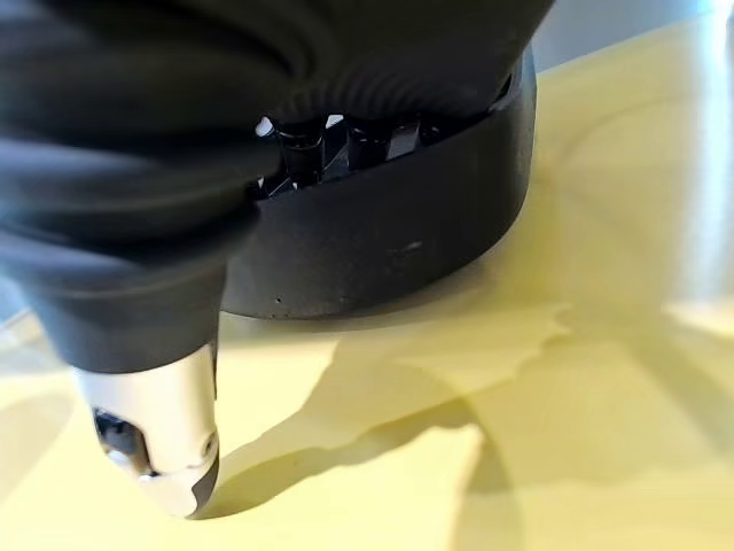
the depth at the spot at [639, 473]? Report lengths in inches. Roughly is fine. Format: JSON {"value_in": 4}
camera to the spot at [560, 494] distance pls
Report lengths in inches. Roughly is fine. Format: JSON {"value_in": 4}
i need the depth for the spot at [443, 465]
Report lengths in inches. Roughly is fine. Format: JSON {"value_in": 4}
